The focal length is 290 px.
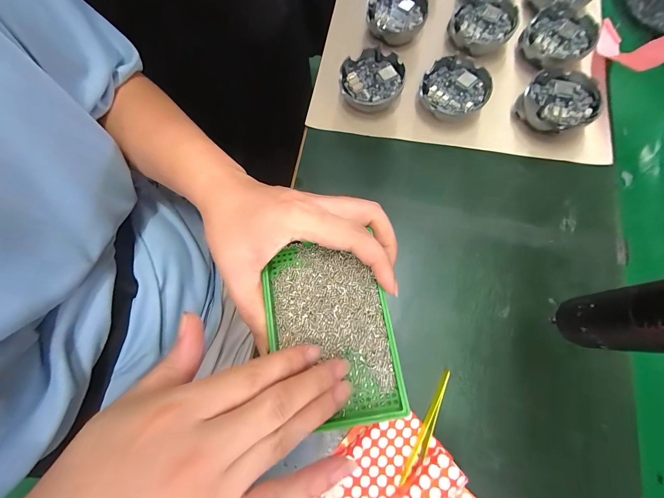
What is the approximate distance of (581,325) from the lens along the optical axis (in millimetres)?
180

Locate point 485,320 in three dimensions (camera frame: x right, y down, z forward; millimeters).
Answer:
(143, 67, 274)

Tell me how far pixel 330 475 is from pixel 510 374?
19.1cm

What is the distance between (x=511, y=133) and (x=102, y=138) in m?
0.422

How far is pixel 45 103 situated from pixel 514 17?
1.502 feet

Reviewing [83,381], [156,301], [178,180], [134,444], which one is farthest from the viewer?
[156,301]

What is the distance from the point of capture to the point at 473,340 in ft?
0.887

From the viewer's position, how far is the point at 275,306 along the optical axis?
0.228 metres

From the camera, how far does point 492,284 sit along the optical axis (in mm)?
283

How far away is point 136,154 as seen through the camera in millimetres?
267

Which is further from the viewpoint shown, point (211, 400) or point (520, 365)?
point (520, 365)

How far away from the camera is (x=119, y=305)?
313 millimetres

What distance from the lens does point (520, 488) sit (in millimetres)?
234

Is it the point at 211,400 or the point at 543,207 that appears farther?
the point at 543,207

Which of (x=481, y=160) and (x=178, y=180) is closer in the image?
(x=178, y=180)

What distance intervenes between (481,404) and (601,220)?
224 millimetres

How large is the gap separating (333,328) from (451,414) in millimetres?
135

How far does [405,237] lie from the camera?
30.1 centimetres

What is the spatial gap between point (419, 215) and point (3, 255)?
0.330 metres

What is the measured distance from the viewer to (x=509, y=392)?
25.7cm

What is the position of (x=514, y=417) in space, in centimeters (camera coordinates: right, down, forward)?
(15.6, 14.4, 25.1)

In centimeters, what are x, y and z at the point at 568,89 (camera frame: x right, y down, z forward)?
(25.0, -16.8, 31.0)

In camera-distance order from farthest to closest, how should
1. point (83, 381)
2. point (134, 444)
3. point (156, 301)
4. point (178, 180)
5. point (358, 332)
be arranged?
point (156, 301)
point (83, 381)
point (178, 180)
point (358, 332)
point (134, 444)
